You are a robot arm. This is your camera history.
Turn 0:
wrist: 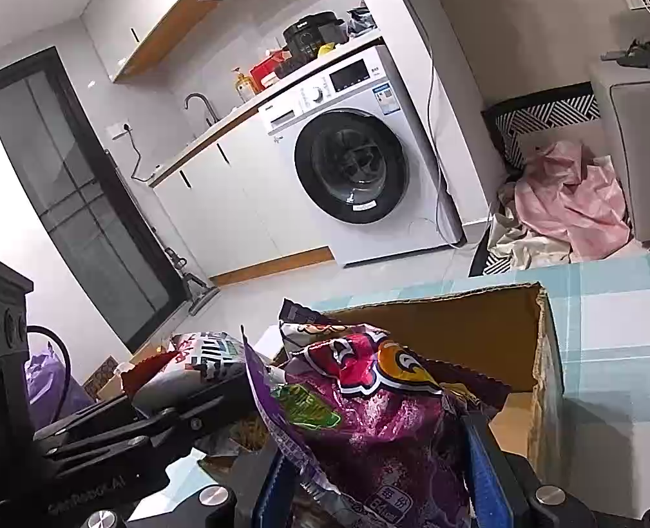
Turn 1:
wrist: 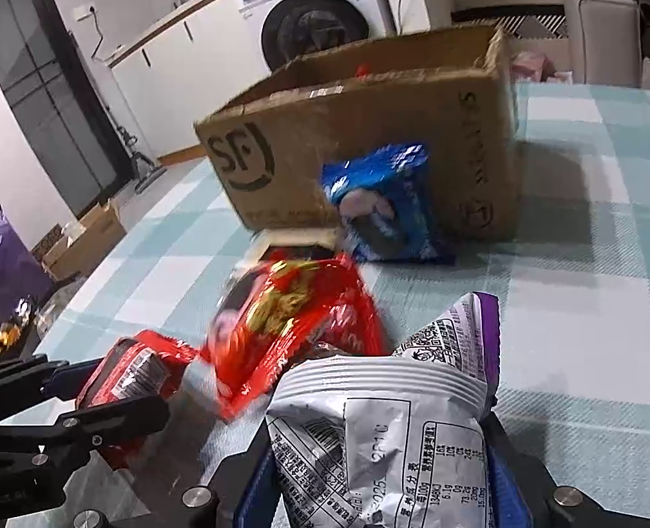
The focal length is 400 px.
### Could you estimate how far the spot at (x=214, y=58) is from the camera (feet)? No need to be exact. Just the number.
7

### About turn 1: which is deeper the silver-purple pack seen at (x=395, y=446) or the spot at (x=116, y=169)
spot at (x=116, y=169)

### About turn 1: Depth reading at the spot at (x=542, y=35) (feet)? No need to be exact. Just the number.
6

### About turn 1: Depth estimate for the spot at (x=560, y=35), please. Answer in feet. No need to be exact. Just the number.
5

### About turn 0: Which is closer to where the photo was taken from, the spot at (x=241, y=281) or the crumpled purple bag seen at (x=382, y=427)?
crumpled purple bag seen at (x=382, y=427)

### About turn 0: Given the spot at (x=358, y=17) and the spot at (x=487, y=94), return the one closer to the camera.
spot at (x=358, y=17)

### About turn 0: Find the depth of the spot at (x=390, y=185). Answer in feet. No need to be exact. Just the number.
6

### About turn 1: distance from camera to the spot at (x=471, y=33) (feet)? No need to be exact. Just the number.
1

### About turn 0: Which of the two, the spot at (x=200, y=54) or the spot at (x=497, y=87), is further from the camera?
spot at (x=200, y=54)

